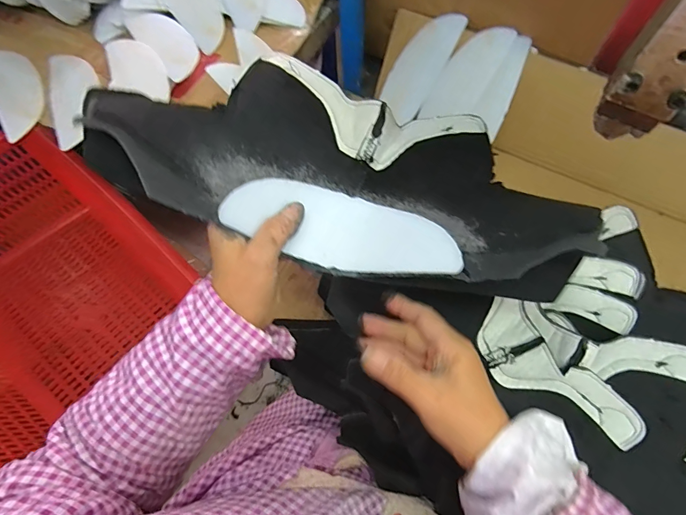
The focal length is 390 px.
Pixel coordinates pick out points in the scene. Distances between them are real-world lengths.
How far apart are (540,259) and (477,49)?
15.40 inches

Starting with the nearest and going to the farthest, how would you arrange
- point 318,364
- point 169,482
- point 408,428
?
1. point 169,482
2. point 408,428
3. point 318,364

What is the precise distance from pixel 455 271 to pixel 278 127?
7.38 inches

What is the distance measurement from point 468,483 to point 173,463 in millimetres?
233

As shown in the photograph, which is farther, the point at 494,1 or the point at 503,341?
the point at 494,1

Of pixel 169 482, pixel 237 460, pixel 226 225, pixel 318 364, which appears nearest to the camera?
pixel 226 225

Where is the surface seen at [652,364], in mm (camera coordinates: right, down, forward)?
(292, 101, 350)

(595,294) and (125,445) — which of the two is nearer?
(125,445)

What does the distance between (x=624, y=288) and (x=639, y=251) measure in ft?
0.217

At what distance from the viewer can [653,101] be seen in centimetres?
20.0

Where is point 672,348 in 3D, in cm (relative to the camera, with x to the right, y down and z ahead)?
(31.2, 8.6, 35.0)

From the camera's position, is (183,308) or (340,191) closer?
(183,308)

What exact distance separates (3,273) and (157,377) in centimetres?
87.0

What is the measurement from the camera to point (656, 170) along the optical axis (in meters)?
0.515

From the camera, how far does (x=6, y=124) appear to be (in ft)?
1.770

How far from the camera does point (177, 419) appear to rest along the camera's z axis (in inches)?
11.62

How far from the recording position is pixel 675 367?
345mm

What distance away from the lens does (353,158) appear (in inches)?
13.92

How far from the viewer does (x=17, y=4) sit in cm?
63.2

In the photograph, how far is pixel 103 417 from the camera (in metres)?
0.297

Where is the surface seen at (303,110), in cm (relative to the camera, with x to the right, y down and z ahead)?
(-3.4, -12.9, 35.0)

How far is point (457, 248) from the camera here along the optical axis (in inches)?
11.57

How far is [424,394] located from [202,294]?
178mm
